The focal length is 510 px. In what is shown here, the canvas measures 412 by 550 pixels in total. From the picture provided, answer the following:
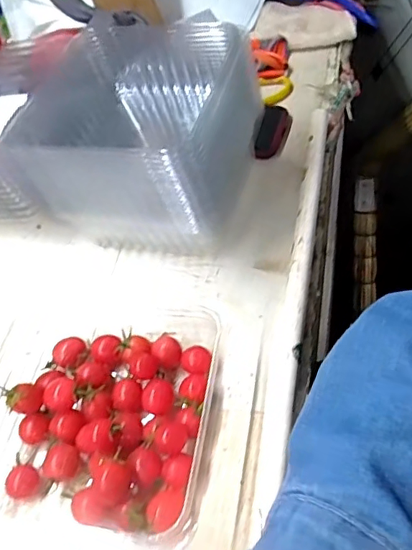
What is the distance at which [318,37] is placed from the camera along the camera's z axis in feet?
2.145

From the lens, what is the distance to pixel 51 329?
0.513 m

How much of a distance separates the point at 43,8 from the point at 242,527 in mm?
643

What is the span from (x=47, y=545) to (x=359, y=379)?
0.269 meters

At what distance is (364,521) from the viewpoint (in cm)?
19.0

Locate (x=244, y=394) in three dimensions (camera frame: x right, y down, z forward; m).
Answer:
(0.035, 0.097, 0.413)

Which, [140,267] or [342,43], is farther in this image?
[342,43]

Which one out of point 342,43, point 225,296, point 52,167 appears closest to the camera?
point 52,167

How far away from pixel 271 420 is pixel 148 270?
199 millimetres

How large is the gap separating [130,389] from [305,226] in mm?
209

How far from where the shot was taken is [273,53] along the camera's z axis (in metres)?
0.643

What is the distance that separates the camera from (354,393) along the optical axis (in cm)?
24.2

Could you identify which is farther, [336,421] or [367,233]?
[367,233]

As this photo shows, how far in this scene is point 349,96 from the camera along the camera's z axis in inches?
23.73

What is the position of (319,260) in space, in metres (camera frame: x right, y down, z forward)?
(0.110, -0.013, 0.472)

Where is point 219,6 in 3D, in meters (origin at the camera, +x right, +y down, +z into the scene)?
(0.025, -0.367, 0.713)

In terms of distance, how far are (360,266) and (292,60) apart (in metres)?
0.467

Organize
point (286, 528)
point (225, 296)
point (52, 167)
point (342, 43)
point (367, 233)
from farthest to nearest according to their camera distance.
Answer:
point (367, 233) → point (342, 43) → point (225, 296) → point (52, 167) → point (286, 528)

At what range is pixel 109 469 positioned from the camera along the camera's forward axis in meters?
0.358

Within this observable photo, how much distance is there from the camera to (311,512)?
0.201 metres

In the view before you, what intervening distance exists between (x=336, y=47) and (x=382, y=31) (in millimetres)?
193

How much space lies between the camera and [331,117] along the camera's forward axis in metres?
0.578

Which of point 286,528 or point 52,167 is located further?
point 52,167
